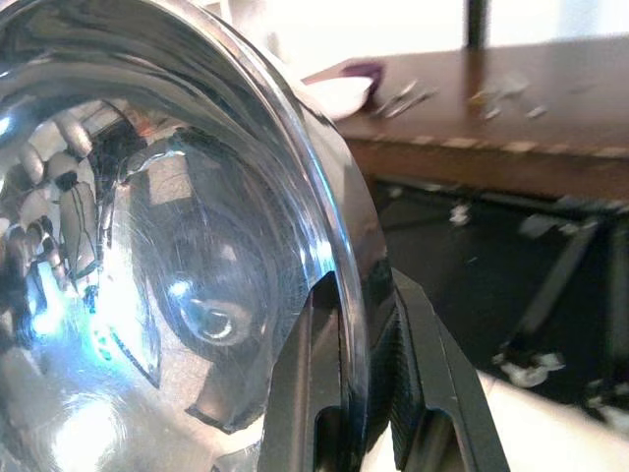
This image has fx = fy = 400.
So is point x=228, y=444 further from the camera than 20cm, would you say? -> Nope.
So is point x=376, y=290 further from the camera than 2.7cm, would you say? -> Yep.
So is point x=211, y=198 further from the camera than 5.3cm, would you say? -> Yep.
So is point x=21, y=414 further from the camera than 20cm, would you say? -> Nope.
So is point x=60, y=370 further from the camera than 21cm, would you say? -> Nope.
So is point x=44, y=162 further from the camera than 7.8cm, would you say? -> Yep.
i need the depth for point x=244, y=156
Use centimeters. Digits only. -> 10.5
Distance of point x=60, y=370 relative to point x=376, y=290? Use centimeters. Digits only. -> 13.7
